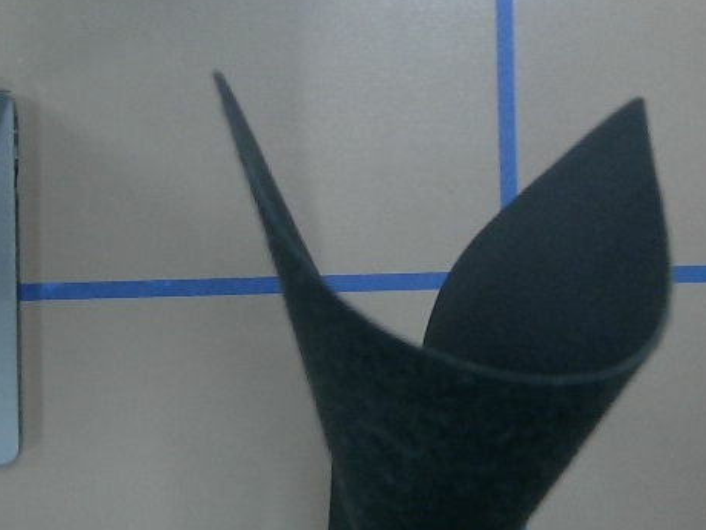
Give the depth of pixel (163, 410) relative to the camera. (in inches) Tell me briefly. Pixel (163, 410) sits about 15.9 inches away.
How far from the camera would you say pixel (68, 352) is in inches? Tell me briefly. I'd say 15.8 inches.
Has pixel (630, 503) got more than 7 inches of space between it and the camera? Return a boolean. true
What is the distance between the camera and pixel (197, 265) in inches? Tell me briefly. Looks like 15.8 inches.
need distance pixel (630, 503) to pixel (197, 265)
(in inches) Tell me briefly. Just about 11.2 inches.
